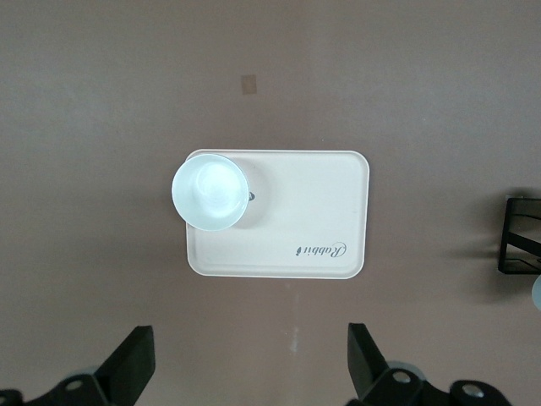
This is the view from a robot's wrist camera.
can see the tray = Yes.
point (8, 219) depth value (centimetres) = 58.7
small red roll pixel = Not visible.
